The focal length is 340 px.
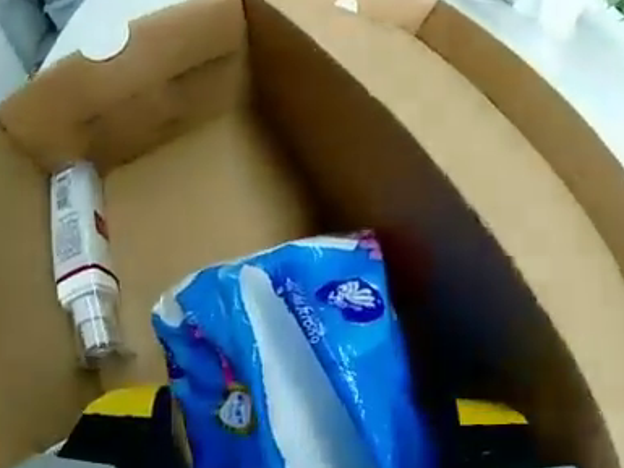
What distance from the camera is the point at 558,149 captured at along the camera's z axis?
169 mm

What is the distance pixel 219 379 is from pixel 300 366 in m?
0.023

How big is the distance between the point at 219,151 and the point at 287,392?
0.161m

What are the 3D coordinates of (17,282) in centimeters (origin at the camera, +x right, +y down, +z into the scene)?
(-12.8, 2.1, 10.7)

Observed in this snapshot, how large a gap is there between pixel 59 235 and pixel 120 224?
0.039 meters

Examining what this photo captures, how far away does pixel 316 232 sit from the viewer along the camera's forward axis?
173 mm

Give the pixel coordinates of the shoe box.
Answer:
(453,156)

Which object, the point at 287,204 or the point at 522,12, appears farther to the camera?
the point at 522,12

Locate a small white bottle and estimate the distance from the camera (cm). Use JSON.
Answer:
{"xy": [80, 261], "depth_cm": 14.1}

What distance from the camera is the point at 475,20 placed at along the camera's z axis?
0.295 meters

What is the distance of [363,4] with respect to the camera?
197 millimetres

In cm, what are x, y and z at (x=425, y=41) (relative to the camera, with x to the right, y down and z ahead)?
(9.0, -15.1, 22.9)

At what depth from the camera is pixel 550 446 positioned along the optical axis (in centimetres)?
7.1

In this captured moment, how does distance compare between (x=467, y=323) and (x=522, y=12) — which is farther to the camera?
(x=522, y=12)

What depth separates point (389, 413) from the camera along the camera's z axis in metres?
0.075

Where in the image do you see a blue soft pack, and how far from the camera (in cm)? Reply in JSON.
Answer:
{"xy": [299, 413], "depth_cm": 7.2}

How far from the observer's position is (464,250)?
90 mm

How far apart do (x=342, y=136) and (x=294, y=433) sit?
104 mm

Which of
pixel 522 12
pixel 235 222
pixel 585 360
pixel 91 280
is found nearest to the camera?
pixel 585 360

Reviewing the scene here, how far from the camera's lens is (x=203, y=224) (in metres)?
0.177
